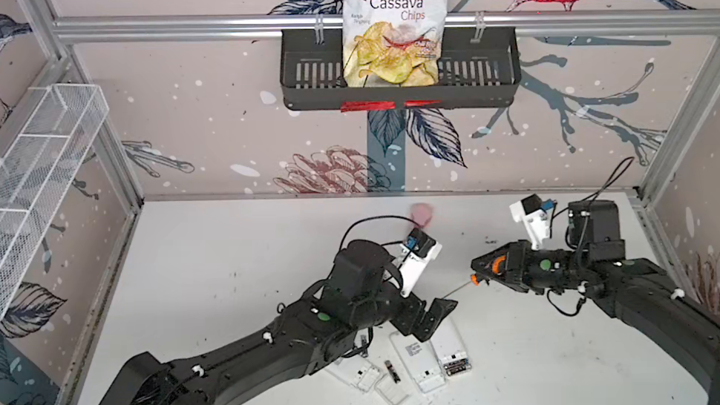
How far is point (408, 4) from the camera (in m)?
0.855
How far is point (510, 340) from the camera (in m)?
0.990
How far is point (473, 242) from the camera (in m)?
1.157
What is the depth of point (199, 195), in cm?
126.3
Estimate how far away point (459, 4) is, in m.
0.961
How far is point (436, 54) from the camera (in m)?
0.898
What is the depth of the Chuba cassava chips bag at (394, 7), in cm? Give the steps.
Edge pixels: (342, 5), (447, 9)
Actual size ≈ 16.9 cm
Size in the image = sqrt((447 - 342)^2 + (9 - 5)^2) = 105 px
Focal length ≈ 540 px
Distance = focal length * actual size / size in the image = 540 * 16.9 / 105 = 86.9 cm
